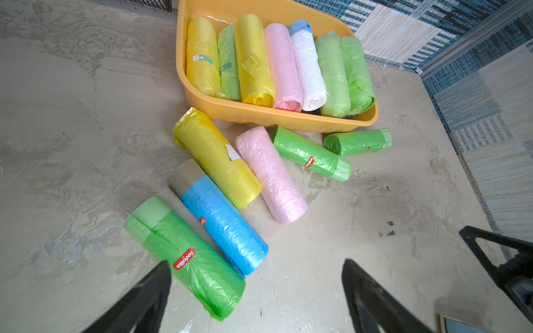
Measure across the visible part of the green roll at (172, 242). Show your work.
Actual span ≈ 14.0 cm
Edges: (137, 207), (236, 306)
Span in pixels = √((236 - 137)² + (306 - 207)²) = 140 px
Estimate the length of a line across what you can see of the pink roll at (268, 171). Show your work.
Actual span ≈ 13.3 cm
Edges: (246, 131), (295, 220)
Span in pixels = √((295 - 246)² + (220 - 131)²) = 102 px
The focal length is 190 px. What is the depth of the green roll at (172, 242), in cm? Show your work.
Depth = focal length × actual span / span in pixels = 190 × 14.0 / 140 = 19.0 cm
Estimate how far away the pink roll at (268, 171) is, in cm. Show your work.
Depth = focal length × actual span / span in pixels = 190 × 13.3 / 102 = 24.8 cm
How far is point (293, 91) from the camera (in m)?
0.252
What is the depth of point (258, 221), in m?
0.273
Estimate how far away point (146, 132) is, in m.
0.259
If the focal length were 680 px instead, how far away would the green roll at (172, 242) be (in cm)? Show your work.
Depth = focal length × actual span / span in pixels = 680 × 14.0 / 140 = 68.0 cm
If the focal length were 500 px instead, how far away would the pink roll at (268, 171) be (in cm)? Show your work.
Depth = focal length × actual span / span in pixels = 500 × 13.3 / 102 = 65.2 cm
